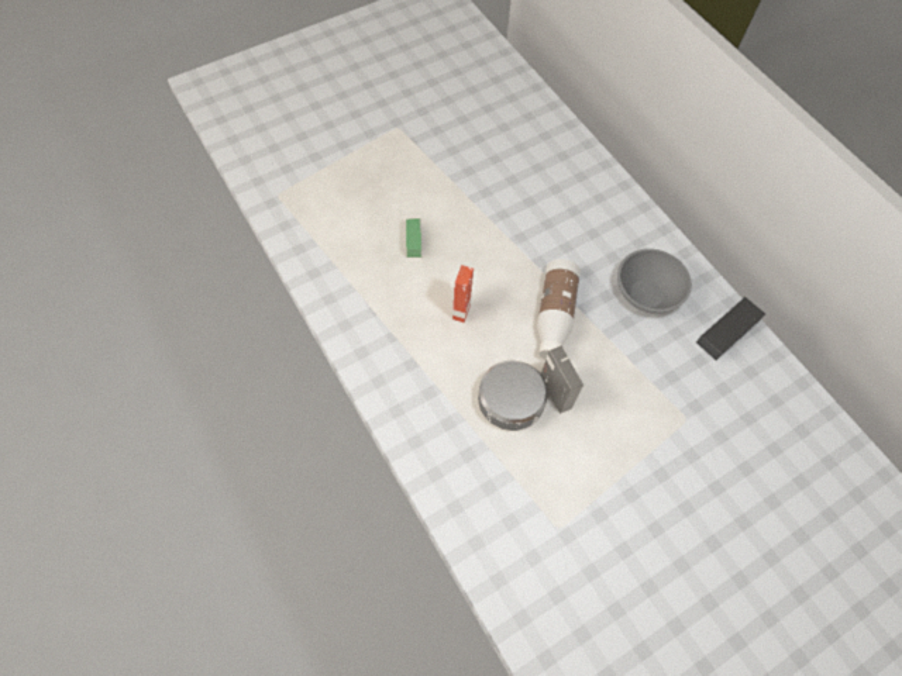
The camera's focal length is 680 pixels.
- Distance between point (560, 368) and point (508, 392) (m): 0.074 m
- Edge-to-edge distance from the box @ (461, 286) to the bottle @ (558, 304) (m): 0.092 m
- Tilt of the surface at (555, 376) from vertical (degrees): 1 degree
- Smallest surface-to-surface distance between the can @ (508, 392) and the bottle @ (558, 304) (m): 0.024 m
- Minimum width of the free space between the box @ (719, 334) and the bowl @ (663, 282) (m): 0.047 m
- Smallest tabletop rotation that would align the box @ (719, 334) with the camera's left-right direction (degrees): 41 degrees
